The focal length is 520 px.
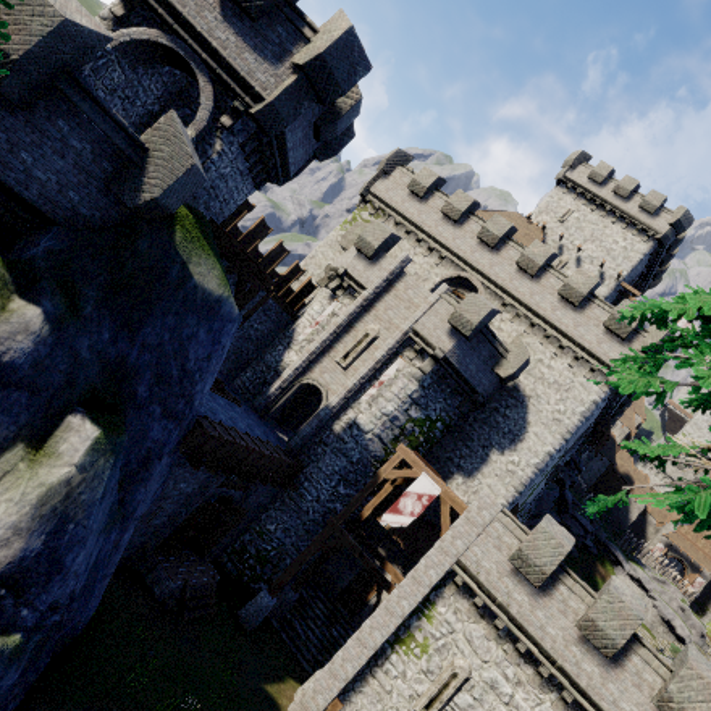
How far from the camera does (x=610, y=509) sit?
5645 centimetres

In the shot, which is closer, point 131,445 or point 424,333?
point 131,445

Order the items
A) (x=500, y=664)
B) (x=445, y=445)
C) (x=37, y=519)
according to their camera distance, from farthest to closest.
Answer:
(x=445, y=445)
(x=500, y=664)
(x=37, y=519)

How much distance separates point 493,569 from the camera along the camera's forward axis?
19066 millimetres

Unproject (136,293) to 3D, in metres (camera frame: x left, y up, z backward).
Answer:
(5.28, 1.54, -13.05)

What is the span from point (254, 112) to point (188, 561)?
1652 cm

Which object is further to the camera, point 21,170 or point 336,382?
point 336,382

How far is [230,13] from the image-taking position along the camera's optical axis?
47.1 feet

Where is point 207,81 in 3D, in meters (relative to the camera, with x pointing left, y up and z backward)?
(4.06, 7.63, -14.56)

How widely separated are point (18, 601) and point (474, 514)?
47.4 feet

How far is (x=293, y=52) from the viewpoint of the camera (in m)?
14.5

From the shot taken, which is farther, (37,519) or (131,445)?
(131,445)

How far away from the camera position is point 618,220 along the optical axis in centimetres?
4150

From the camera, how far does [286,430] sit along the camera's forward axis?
1151 inches

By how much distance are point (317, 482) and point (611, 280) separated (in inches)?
1166

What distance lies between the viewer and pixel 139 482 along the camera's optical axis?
14.8 meters

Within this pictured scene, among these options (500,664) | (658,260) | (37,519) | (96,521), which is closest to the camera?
(37,519)

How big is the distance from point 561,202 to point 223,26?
120ft

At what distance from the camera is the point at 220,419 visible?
19981 mm

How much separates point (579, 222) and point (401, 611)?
35.6 meters

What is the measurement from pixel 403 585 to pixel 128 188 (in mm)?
16306

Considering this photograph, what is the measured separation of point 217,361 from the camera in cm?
1645

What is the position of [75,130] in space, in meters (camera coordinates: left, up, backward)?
(5.75, 4.69, -11.11)
